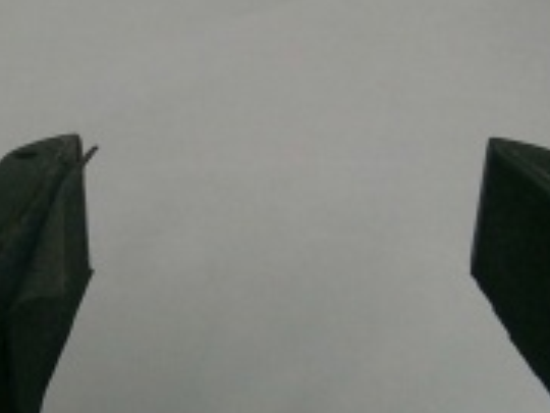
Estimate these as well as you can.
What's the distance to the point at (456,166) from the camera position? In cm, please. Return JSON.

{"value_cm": 22.1}

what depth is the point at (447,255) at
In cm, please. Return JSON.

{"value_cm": 19.9}

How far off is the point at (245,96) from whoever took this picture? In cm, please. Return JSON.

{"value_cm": 22.0}

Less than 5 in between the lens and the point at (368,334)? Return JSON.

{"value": false}

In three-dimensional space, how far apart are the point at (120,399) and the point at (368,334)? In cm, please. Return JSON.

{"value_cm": 6.5}

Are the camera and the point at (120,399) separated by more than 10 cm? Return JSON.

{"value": true}

